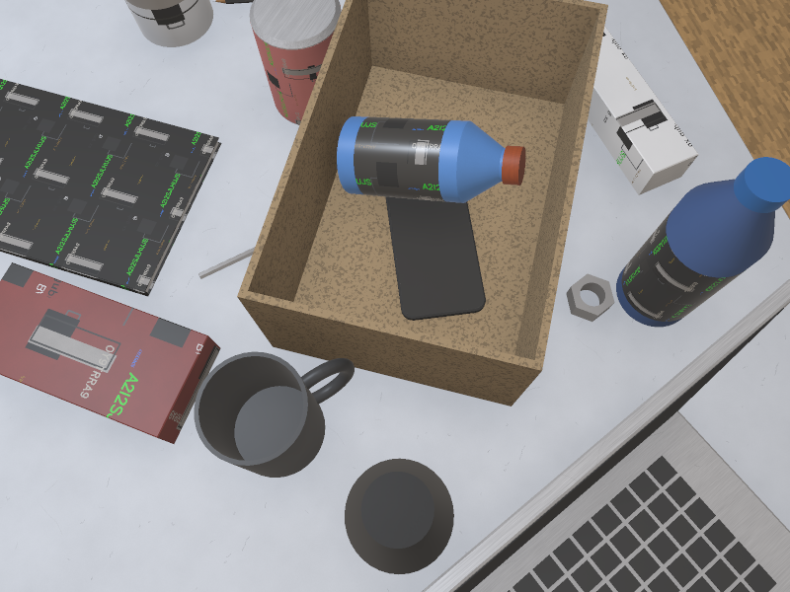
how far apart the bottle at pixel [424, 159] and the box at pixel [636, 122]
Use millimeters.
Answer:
202
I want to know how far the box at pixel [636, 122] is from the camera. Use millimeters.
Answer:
550
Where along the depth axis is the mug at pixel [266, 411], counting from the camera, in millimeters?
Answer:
501
